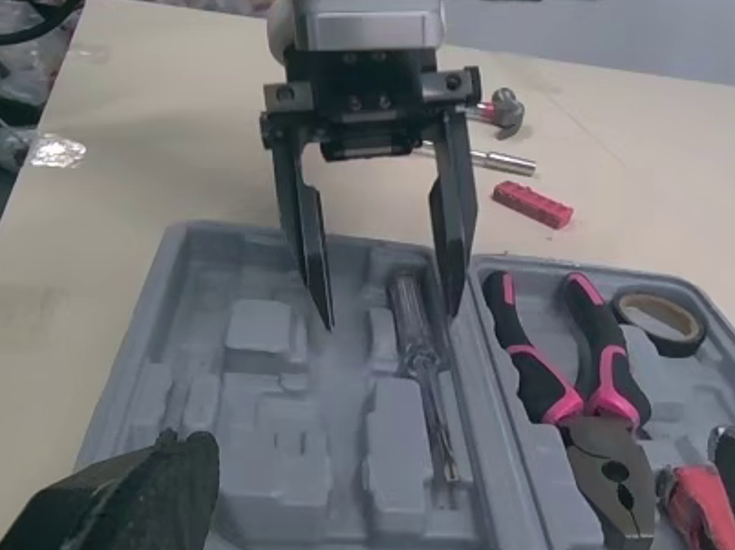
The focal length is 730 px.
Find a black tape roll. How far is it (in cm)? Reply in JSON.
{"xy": [637, 307], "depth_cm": 34.8}
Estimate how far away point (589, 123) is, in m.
0.622
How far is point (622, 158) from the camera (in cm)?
56.5
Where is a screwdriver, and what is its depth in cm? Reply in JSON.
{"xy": [414, 335], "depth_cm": 28.6}
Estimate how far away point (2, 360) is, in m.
0.252
